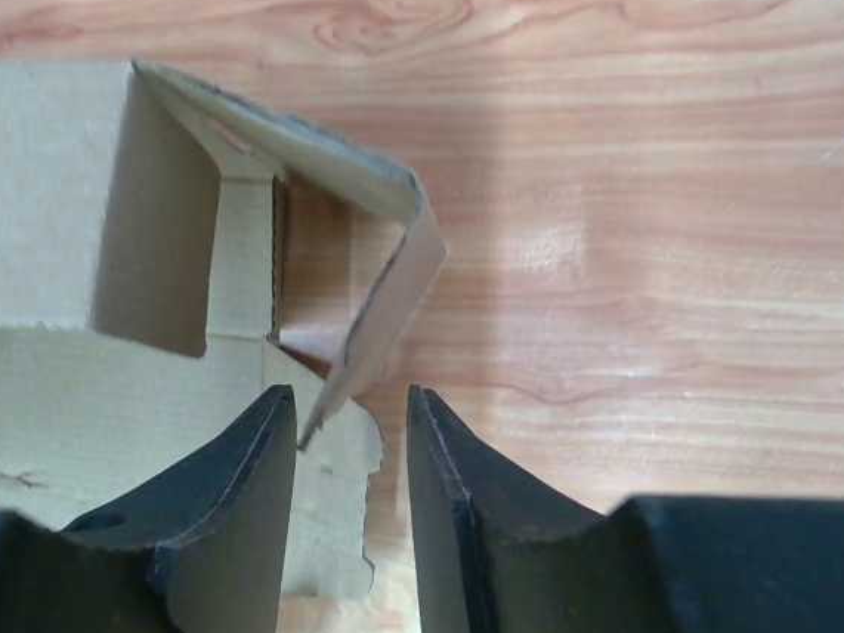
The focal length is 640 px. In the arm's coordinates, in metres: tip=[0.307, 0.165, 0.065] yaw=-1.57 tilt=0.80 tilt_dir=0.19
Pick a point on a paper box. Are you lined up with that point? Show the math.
Paper box: pixel (5, 218)
Spot straight below the gripper: (357, 377)
Gap right in the picture ≈ -0.043 m
Gap up in the picture ≈ 0.041 m
Picture right, in the arm's axes = (cos(yaw), sin(yaw)) = (cos(-1.57), sin(-1.57)) = (0.001, -1.000)
Picture up, in the arm's axes = (-sin(yaw), cos(yaw)) = (1.000, 0.001)
Move = gap right · picture right + gap up · picture up = -0.043 · (0.001, -1.000) + 0.041 · (1.000, 0.001) = (0.041, 0.043) m
New position = tip + move = (0.307, 0.165) + (0.041, 0.043) = (0.348, 0.208) m
Length of the move = √(0.041² + 0.043²) = 0.059 m
Lined up (within 0.02 m)? 0.059 ≥ 0.02, so no
